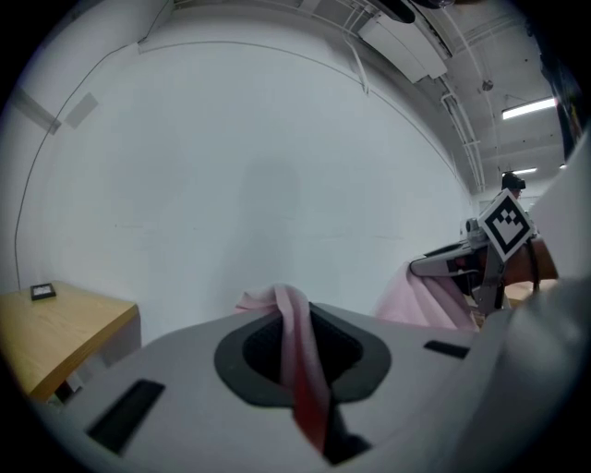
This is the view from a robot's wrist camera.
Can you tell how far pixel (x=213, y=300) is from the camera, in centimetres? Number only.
40.6
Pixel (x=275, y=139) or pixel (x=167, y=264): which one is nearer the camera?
pixel (x=167, y=264)
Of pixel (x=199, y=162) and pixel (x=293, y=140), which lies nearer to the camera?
pixel (x=199, y=162)
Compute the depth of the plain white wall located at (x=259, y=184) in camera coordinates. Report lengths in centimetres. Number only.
45.0
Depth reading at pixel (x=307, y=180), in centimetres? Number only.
50.9
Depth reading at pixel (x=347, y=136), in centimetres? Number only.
57.6
